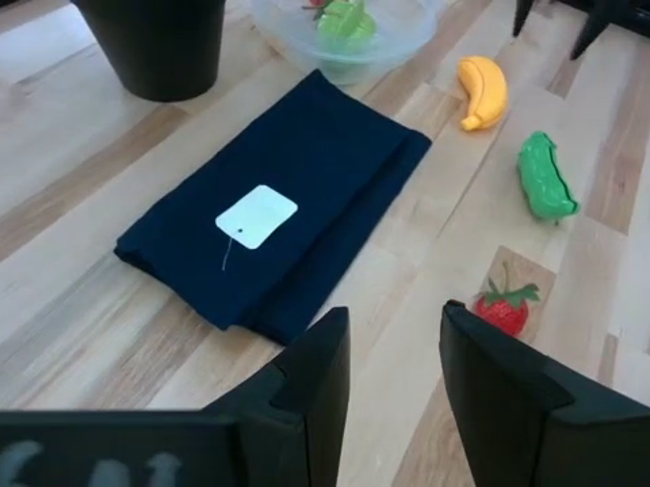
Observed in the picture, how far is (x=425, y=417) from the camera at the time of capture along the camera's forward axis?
0.248 m

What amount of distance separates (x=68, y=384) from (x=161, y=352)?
0.159 feet

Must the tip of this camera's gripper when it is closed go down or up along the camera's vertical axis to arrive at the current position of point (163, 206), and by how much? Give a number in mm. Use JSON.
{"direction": "up", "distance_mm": 45}

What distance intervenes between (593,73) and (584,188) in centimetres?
19.7

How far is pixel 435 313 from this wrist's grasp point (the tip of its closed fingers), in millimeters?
188

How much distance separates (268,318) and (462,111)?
280 millimetres

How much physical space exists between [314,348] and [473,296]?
0.789 feet

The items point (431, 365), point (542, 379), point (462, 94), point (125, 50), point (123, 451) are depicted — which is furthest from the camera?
point (462, 94)

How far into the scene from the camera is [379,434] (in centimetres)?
24.0

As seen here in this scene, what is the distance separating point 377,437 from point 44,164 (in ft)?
0.963

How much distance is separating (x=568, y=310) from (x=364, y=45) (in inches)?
10.75

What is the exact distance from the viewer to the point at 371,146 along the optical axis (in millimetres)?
356

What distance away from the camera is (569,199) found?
0.315m

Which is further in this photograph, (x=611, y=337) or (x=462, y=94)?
(x=462, y=94)

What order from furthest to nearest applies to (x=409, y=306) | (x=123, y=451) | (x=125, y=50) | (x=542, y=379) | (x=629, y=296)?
1. (x=125, y=50)
2. (x=629, y=296)
3. (x=409, y=306)
4. (x=542, y=379)
5. (x=123, y=451)

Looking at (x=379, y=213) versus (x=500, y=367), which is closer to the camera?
(x=500, y=367)

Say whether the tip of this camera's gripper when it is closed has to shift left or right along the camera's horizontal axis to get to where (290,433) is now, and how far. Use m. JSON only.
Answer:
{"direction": "left", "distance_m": 0.021}

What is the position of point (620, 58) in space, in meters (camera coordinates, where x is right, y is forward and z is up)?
(0.357, 0.505, 0.223)

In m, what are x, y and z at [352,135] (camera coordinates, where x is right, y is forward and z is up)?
(0.023, 0.360, 0.088)

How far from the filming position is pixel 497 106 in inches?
15.00

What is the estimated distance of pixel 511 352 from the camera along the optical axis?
0.075 metres

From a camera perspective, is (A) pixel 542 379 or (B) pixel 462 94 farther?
(B) pixel 462 94

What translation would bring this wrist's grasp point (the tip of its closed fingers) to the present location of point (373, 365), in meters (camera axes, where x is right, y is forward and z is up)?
(0.012, 0.154, -0.054)

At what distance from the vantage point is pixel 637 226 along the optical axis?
34.9cm

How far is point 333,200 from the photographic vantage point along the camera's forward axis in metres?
0.319

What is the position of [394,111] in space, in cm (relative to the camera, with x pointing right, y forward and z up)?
(6.4, 39.9, 12.1)

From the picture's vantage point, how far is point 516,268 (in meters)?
0.313
